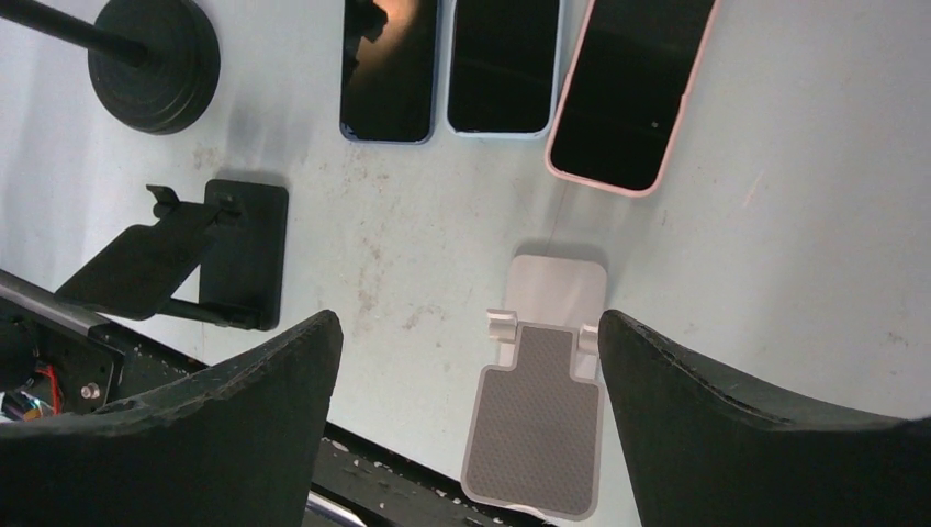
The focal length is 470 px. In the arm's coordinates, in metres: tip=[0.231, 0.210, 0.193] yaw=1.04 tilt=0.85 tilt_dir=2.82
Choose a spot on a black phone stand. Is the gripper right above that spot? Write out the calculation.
Black phone stand: pixel (131, 264)
Going straight down, the gripper lands at: (531, 275)
Gap right in the picture: about -0.229 m
Gap up in the picture: about 0.013 m
Picture right, in the arm's axes = (cos(yaw), sin(yaw)) = (cos(1.04), sin(1.04)) = (0.506, 0.862)
Picture up, in the arm's axes = (-sin(yaw), cos(yaw)) = (-0.862, 0.506)
Move = gap right * picture right + gap up * picture up = -0.229 * (0.506, 0.862) + 0.013 * (-0.862, 0.506) = (-0.127, -0.191) m
Goal = tip + move = (0.231, 0.210) + (-0.127, -0.191) = (0.104, 0.019) m
Distance to move = sqrt((-0.127)^2 + (-0.191)^2) = 0.229 m
Lined up (within 0.02 m)? 0.229 >= 0.02, so no
